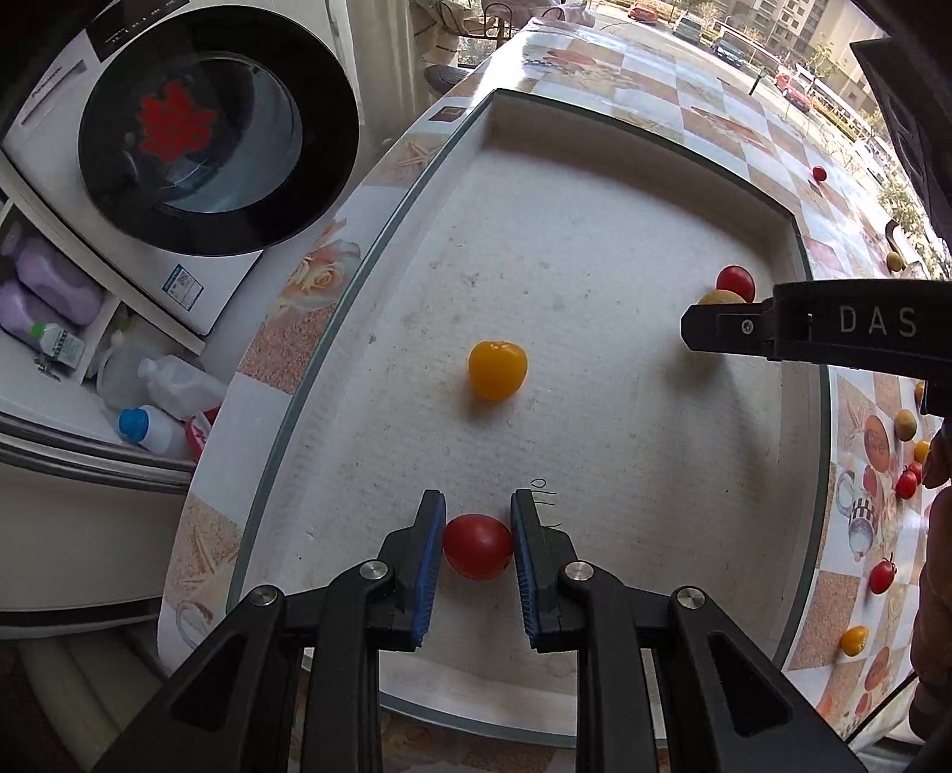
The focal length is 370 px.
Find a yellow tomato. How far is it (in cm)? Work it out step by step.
Position in the image: (497, 369)
Opposite edges: (498, 341), (498, 402)
Size in pixels = 402 − 341 = 61 px
True size ≈ 2.2 cm
Depth = focal length × true size / size in pixels = 370 × 2.2 / 61 = 13.3 cm
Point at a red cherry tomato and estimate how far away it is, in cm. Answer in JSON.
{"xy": [477, 546], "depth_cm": 10.9}
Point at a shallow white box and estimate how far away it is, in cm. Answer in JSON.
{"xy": [595, 148], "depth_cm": 17.8}
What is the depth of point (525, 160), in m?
0.182
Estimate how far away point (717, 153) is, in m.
0.207
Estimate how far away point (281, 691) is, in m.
0.048
